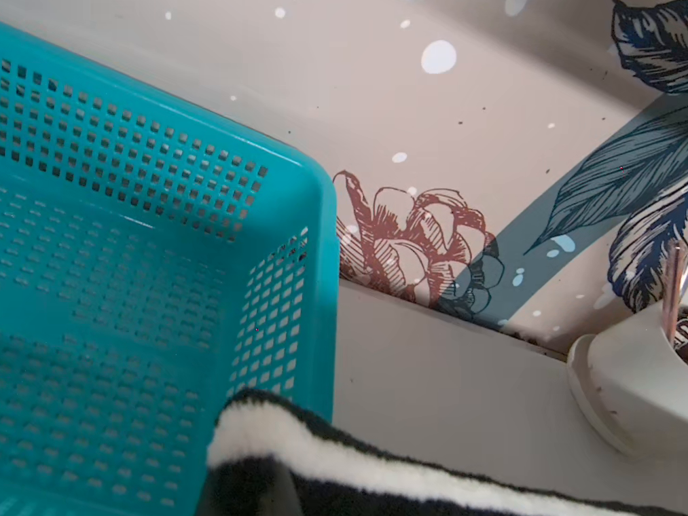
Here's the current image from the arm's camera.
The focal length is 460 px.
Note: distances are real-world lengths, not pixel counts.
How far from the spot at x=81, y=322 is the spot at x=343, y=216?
About 23.4 cm
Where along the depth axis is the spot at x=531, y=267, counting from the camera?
About 49.3 cm
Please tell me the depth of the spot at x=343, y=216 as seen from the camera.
About 42.3 cm
